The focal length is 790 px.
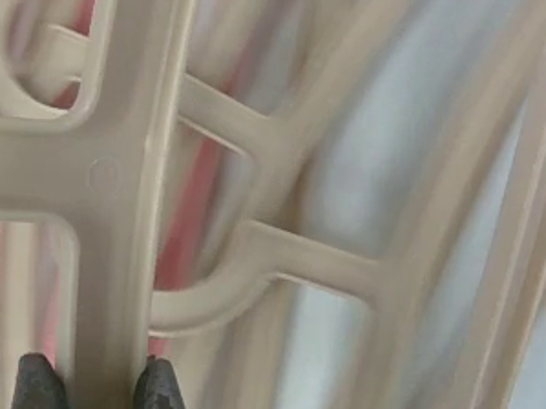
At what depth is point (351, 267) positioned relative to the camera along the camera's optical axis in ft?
0.93

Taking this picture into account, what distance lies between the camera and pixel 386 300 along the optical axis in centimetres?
28.7

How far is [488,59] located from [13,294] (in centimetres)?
19.4

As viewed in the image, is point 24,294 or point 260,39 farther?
point 260,39

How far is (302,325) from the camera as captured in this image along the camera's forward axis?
1.002 ft

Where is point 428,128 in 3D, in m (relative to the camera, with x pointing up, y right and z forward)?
(0.027, 0.055, 0.310)

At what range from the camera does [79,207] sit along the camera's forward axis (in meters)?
0.11

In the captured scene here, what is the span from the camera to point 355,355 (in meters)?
0.30

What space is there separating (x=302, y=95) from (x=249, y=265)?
6.7cm

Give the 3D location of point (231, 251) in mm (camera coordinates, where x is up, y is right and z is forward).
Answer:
(-17, -15, 279)

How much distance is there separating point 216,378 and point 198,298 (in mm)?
44

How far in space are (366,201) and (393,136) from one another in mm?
26

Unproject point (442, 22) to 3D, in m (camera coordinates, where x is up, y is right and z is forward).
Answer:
(0.065, 0.059, 0.312)

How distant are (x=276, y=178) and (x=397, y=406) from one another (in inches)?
3.79

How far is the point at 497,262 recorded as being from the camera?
30.8 cm

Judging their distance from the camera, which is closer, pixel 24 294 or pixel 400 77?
pixel 24 294

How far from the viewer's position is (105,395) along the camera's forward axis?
11.5cm

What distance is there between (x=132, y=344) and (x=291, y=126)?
0.594 ft

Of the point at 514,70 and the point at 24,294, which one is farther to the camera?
the point at 514,70

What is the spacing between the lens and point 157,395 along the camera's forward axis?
0.11 metres

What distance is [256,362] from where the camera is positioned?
0.982 feet
